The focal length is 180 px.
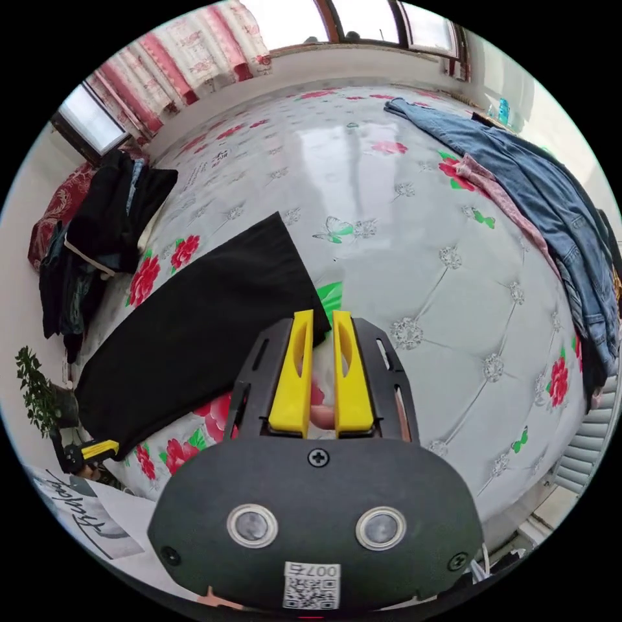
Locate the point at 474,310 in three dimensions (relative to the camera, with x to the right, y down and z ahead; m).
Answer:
(0.185, -0.007, 0.158)

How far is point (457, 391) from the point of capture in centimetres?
14.2

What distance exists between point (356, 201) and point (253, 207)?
0.176 meters

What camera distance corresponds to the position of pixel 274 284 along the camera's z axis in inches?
8.30

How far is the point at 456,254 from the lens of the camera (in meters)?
0.178

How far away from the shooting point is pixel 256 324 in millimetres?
204

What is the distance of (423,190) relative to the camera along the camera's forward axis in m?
0.214

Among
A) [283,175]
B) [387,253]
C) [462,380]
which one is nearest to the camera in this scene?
[462,380]

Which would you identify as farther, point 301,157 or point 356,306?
point 301,157

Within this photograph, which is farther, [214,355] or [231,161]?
[231,161]

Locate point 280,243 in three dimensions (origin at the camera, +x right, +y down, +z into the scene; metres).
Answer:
(-0.043, -0.098, 0.232)

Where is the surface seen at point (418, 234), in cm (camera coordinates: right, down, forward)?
(13.7, -10.6, 19.6)

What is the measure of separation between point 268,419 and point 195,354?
209mm

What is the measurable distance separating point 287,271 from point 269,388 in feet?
0.550

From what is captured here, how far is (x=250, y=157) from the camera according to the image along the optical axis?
34.4cm

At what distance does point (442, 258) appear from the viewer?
18.2cm

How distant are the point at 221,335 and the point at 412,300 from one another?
0.747 ft

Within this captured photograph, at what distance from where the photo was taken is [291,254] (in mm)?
224

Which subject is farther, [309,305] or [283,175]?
[283,175]

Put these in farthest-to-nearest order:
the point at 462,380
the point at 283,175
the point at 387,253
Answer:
1. the point at 283,175
2. the point at 387,253
3. the point at 462,380

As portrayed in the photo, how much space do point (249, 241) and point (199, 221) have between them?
183 millimetres

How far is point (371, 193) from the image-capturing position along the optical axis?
230 millimetres

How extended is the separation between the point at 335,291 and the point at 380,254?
0.236ft
